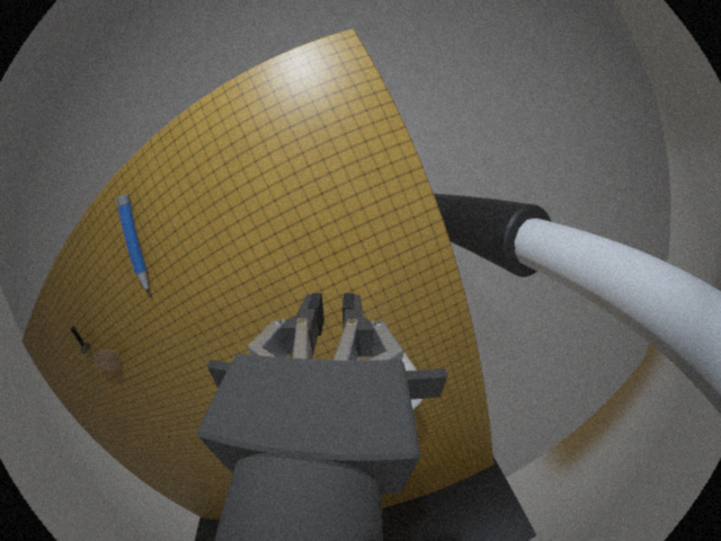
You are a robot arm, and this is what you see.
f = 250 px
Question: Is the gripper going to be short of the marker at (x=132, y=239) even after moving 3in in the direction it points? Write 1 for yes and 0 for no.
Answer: 0

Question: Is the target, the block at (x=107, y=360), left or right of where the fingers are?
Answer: left

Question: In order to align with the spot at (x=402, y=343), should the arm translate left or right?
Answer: right

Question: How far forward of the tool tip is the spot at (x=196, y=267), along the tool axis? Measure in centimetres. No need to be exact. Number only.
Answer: 6

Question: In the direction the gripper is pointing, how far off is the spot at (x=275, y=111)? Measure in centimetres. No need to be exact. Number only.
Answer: 9

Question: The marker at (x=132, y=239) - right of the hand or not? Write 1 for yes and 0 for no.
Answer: 0

